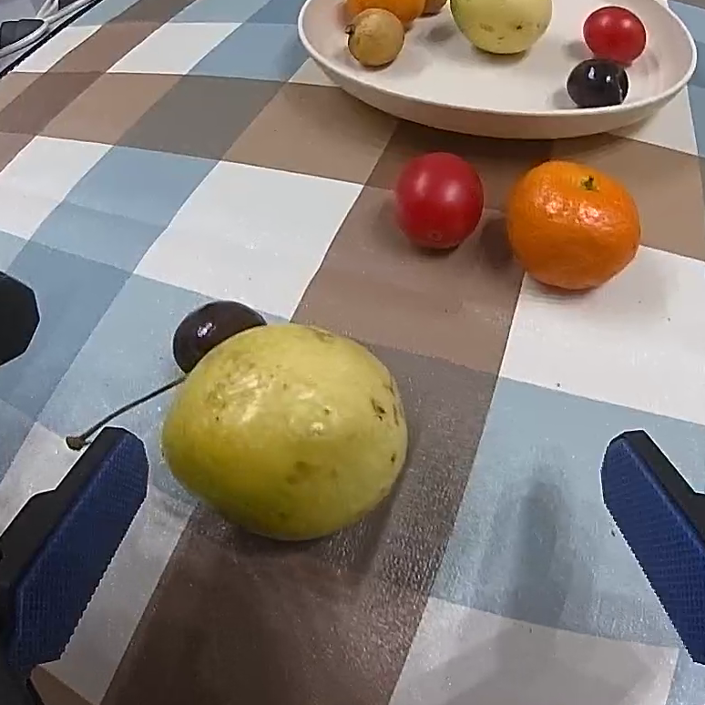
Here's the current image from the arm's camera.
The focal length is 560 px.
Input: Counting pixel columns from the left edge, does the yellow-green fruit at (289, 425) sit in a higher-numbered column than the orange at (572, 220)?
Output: no
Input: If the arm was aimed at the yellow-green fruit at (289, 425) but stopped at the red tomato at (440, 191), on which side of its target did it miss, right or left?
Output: right
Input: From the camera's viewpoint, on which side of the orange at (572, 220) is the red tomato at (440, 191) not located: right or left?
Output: right
